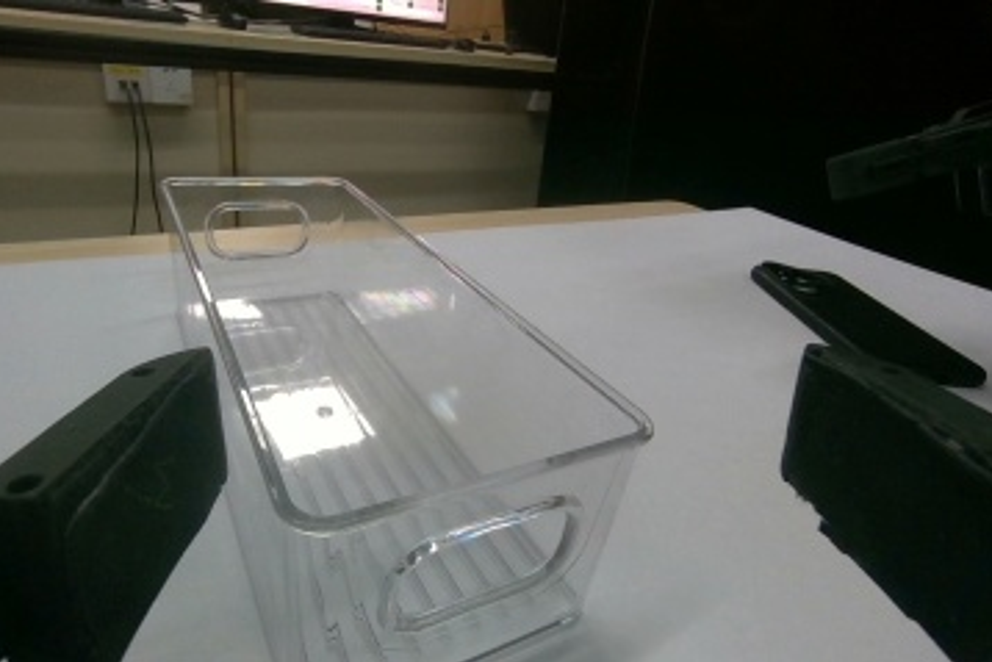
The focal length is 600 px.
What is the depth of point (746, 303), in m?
0.447
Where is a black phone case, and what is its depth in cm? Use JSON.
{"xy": [840, 311], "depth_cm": 42.7}
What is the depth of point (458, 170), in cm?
190.5
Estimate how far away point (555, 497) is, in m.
0.150
